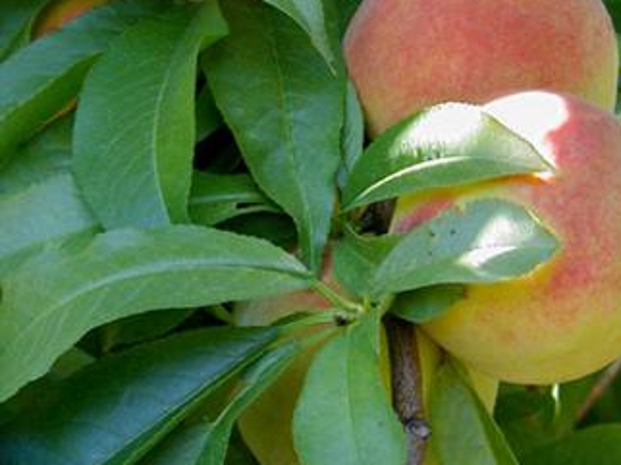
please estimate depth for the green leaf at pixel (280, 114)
about 635 mm
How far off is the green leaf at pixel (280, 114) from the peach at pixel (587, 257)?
about 105 mm
